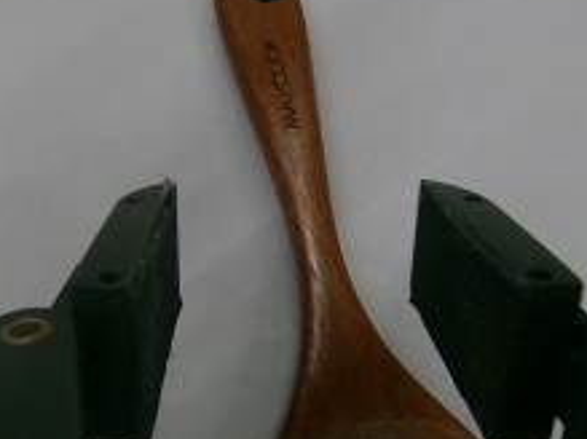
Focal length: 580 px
What depth does the camera see point column 172, row 124 at? [centimetres] Round it. Leave out the unit.
16
Compute the norm of the vector from point column 172, row 124 to point column 194, row 370. [centimetres] Round it. Leave out the unit.
7
Please give distance of point column 494, row 223 from point column 272, row 199. [centimetres] Round it. Leave out the unit.
8
How much deeper does point column 188, row 223 sit in the image than point column 121, row 218? [centimetres] Round it. Leave out the unit.
6
Is point column 194, row 370 less than 30 cm out from the lens?
Yep.
Is point column 494, row 223 out past 6.4 cm from the camera?
Yep.
how far away is point column 355, row 402 from the camera in this shot
[centimetres] Round it. Leave out the unit.
14
